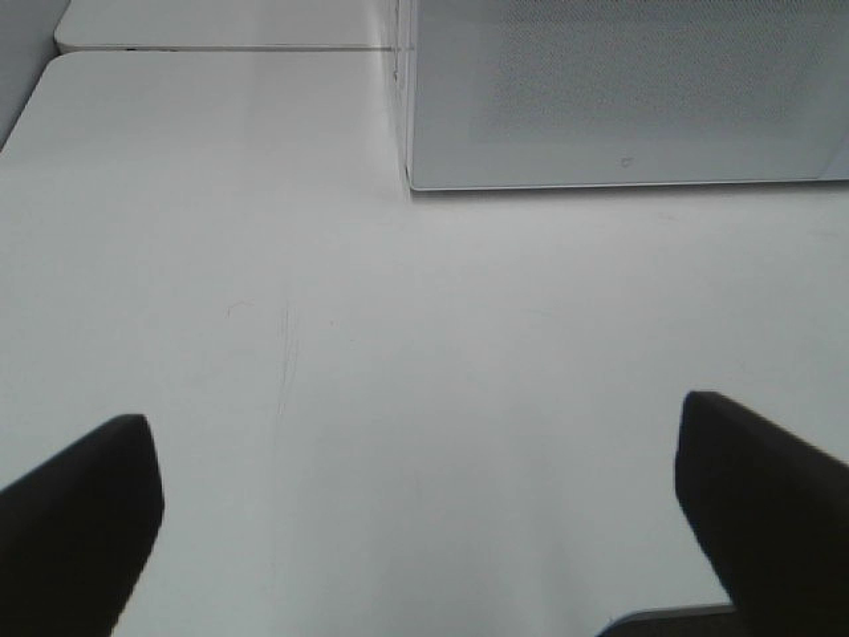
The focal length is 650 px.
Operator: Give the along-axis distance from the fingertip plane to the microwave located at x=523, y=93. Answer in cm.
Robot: 37.8
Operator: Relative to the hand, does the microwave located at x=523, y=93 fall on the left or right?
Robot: right
